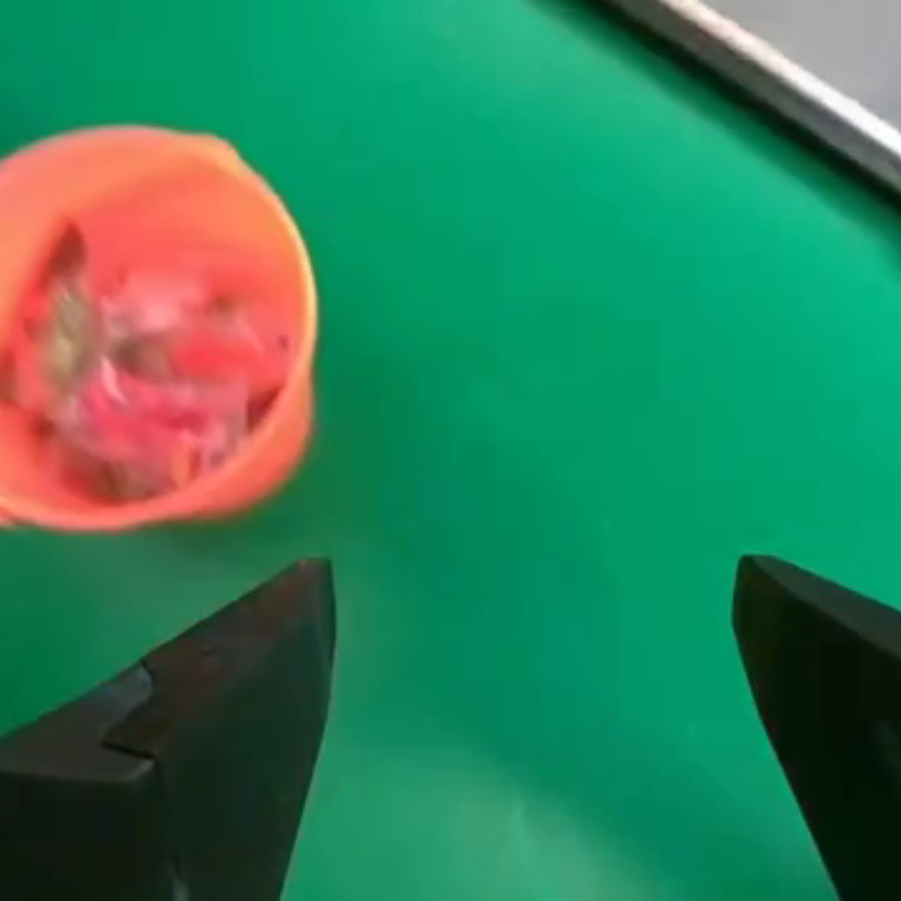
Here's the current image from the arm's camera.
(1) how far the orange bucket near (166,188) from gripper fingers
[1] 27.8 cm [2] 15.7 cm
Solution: [1] 27.8 cm
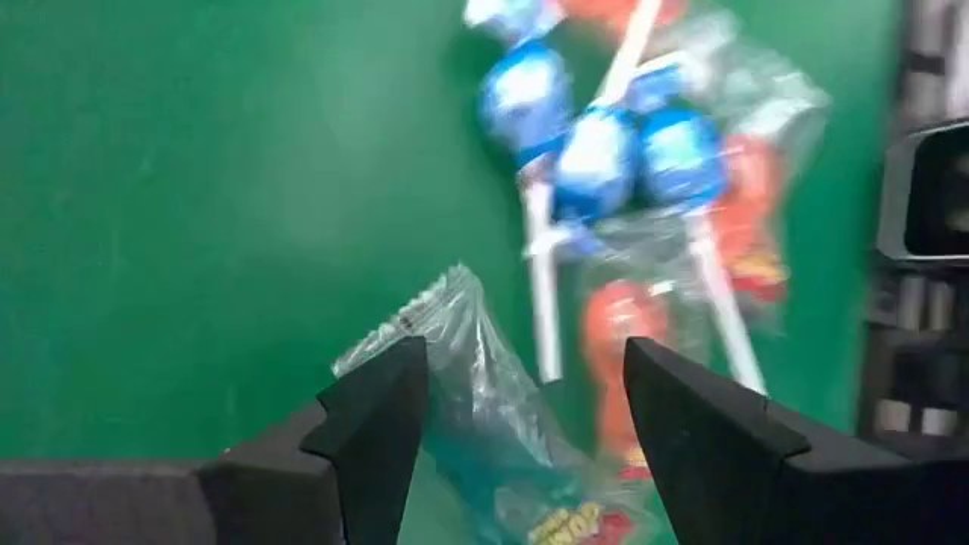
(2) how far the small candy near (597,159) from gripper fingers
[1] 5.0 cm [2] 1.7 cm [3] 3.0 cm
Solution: [1] 5.0 cm
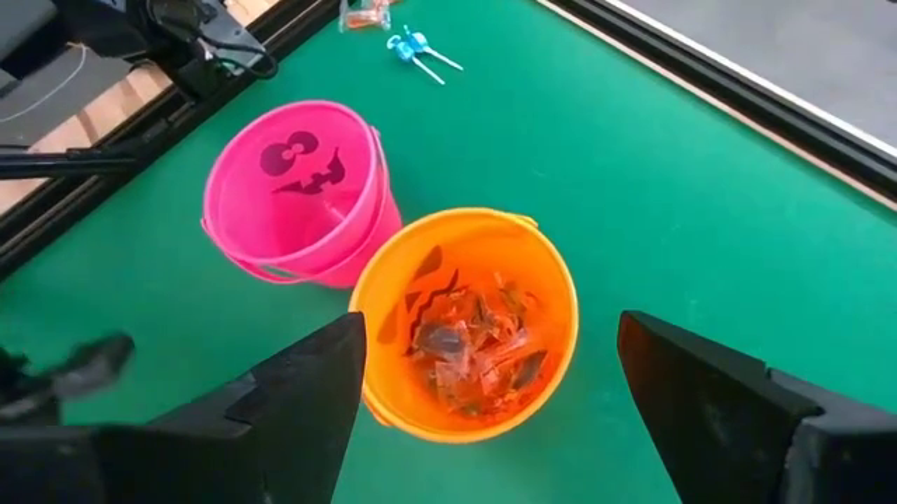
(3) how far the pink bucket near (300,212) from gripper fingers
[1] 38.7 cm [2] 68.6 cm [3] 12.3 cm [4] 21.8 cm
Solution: [1] 38.7 cm
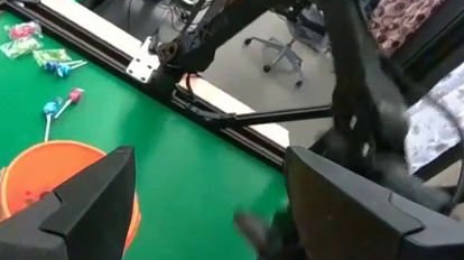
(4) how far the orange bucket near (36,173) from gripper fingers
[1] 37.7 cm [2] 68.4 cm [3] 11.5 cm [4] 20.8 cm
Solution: [1] 37.7 cm
